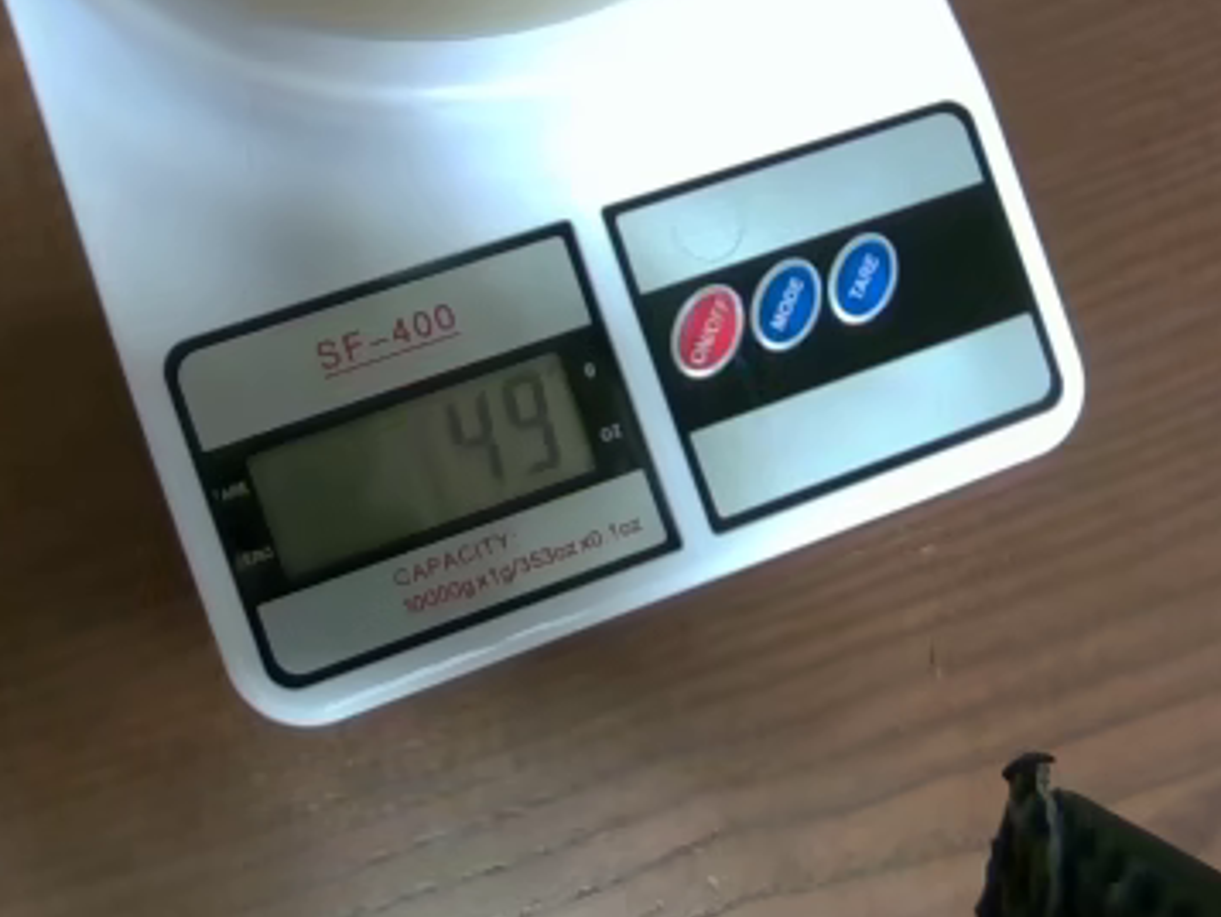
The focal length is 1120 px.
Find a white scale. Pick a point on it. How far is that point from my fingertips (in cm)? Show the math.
Where the fingertips would meet: pixel (459, 853), depth ≈ 9.5 cm
White scale: pixel (579, 289), depth ≈ 17.5 cm
Ahead = object depth - fingertip depth = 17.5 - 9.5 = 8.0 cm
Right of the fingertips ≈ 1.8 cm
Down from the fingertips ≈ -6.1 cm
Distance = √(ahead² + right² + down²) = √(8.0² + 1.8² + (-6.1)²) = 10.2 cm
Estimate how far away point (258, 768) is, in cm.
17.8
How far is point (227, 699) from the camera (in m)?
0.18
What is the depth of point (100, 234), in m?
0.17
